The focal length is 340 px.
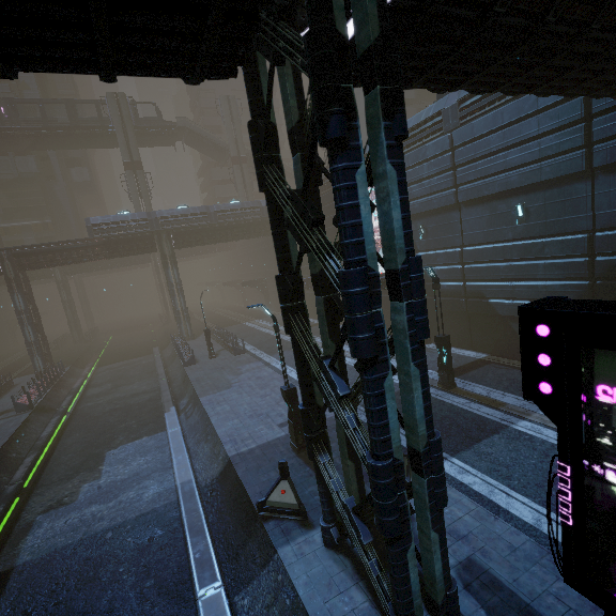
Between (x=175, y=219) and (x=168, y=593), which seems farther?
(x=175, y=219)

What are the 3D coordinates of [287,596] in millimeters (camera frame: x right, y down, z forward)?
(-481, 6479, 7477)

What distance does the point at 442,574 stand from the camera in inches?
236

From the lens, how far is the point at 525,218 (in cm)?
1607

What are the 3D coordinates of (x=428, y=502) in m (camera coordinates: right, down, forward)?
(2.00, 3.26, 5.71)

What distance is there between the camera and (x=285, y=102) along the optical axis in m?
7.10

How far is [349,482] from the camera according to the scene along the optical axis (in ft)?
27.2

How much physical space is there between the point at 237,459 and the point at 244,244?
4541 centimetres

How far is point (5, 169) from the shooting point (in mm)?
45458

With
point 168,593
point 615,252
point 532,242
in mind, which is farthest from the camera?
point 532,242

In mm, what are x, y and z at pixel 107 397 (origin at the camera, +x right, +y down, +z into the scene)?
(-15689, 7005, 25950)

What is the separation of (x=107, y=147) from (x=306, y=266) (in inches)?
1353

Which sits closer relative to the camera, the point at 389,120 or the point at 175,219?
the point at 389,120

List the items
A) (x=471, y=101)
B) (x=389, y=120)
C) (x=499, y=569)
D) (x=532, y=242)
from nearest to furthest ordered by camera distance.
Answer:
1. (x=389, y=120)
2. (x=499, y=569)
3. (x=532, y=242)
4. (x=471, y=101)

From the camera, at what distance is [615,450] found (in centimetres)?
329

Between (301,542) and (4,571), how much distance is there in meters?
9.90

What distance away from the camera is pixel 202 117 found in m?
61.9

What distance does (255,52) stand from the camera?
21.6ft

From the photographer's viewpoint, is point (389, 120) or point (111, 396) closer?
point (389, 120)

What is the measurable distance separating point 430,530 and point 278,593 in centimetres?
441

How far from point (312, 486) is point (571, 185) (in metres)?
15.2

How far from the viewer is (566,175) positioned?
46.6ft

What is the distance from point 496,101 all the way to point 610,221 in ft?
24.4
